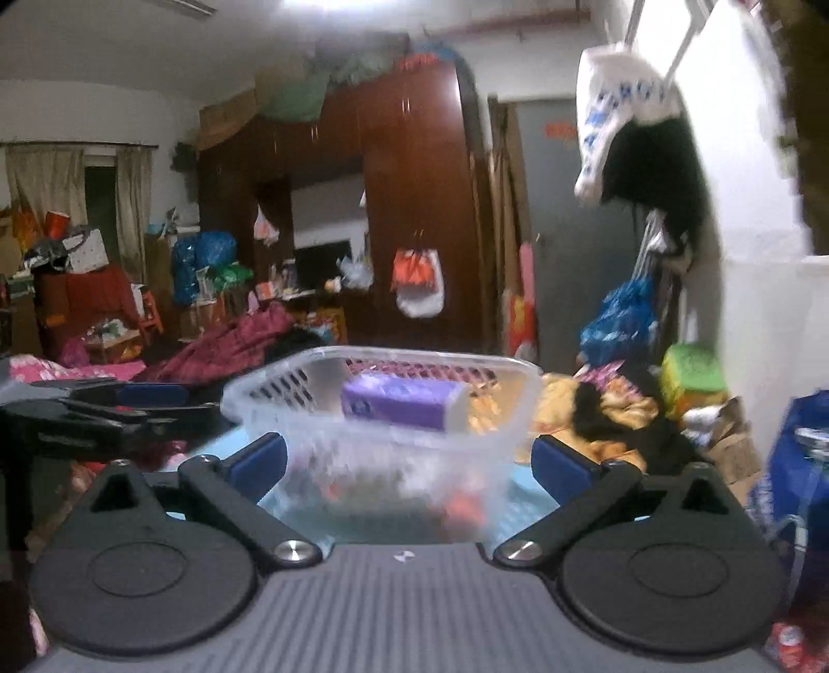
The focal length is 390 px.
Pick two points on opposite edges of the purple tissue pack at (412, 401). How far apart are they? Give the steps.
Real size ≈ 13.3 cm
Edge pixels: (341, 392), (469, 409)
Apparent size = √((469 - 341)² + (409 - 392)²) = 129 px
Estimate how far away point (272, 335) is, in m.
1.50
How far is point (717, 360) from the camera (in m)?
0.92
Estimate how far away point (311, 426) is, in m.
0.29
